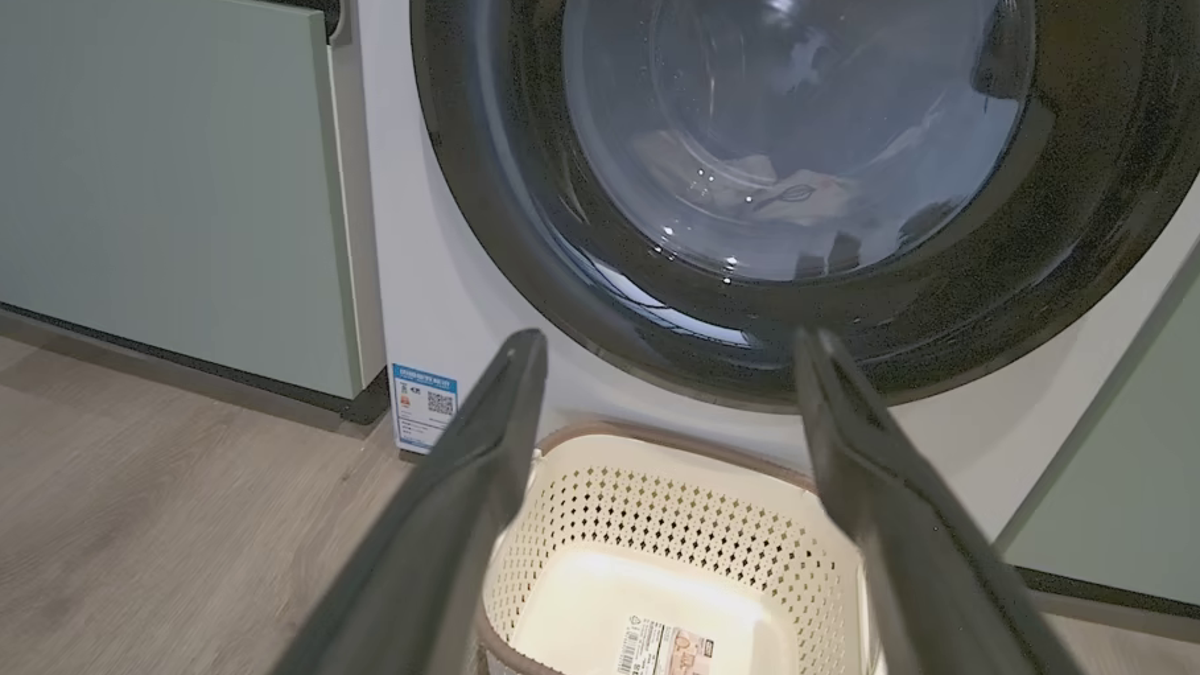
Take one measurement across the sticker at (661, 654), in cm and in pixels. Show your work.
True size ~ 7.8 cm
Edge pixels: (622, 644), (709, 668)
Size in the image = sqrt((709 - 622)**2 + (668 - 644)**2) = 90 px
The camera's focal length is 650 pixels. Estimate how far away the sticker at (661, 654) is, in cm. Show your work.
Depth = focal length * true size / size in the image = 650 * 7.8 / 90 = 56.3 cm
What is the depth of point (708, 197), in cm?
48.5
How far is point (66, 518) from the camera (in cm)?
59.7
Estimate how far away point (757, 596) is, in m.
0.609
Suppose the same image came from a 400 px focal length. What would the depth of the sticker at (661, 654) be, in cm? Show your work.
Depth = focal length * true size / size in the image = 400 * 7.8 / 90 = 34.7 cm
